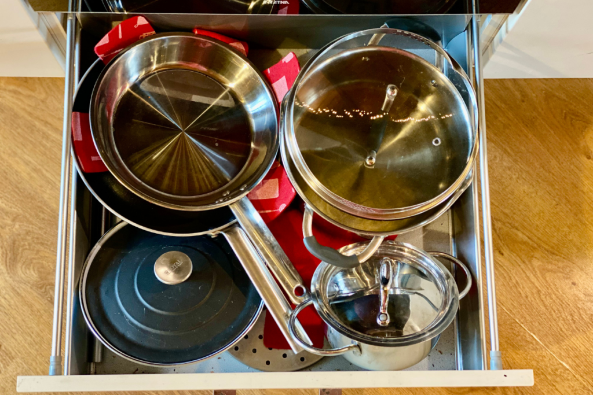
Q1. how far between the black pan lid at column 161, row 304 and the large round pot lid at column 379, row 132
Answer in cm. Format: JSON
A1. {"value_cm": 36.4}

Q2. Depth estimate for the large round pot lid at column 379, row 132, please. Answer in cm. Format: JSON
A2. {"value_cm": 86.2}

Q3. Estimate how far from the lens the black skillet is. Answer in cm. Format: JSON
A3. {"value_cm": 97.6}

Q4. Estimate the distance from the camera to the small pot. Answer in cm. Format: JSON
A4. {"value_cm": 87.1}

Q5. How far from the camera would you say the black pan lid at column 161, row 304 is? Answer in cm. Format: JSON
A5. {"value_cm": 95.3}

